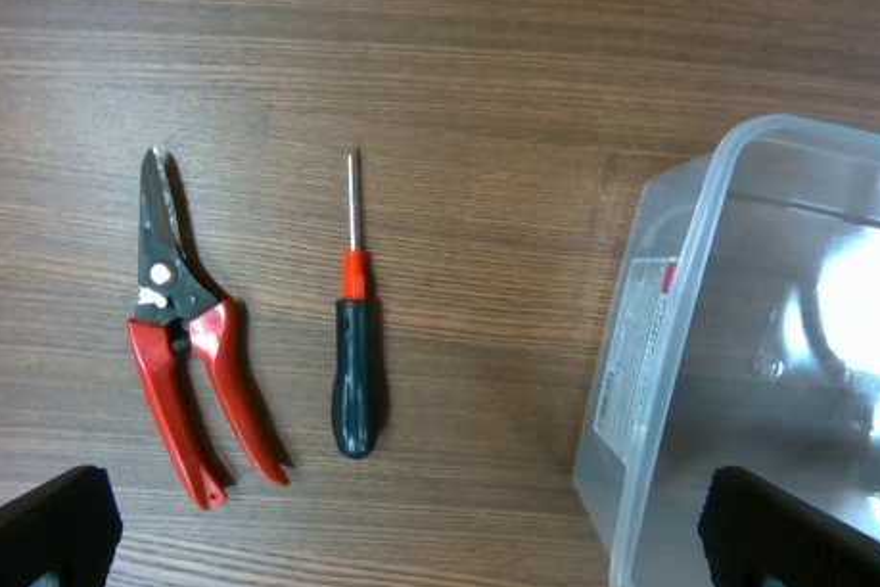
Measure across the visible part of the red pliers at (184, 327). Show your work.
Real size ≈ 5.1 cm
Edges: (132, 344), (234, 312)
Apparent size = sqrt((234 - 132)^2 + (344 - 312)^2) = 107 px
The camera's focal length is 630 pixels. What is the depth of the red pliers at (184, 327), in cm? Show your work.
Depth = focal length * real size / apparent size = 630 * 5.1 / 107 = 30.0 cm
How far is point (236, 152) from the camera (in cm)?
30.1
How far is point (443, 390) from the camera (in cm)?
31.0
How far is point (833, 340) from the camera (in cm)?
30.9
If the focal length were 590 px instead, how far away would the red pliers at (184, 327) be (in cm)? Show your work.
Depth = focal length * real size / apparent size = 590 * 5.1 / 107 = 28.1 cm
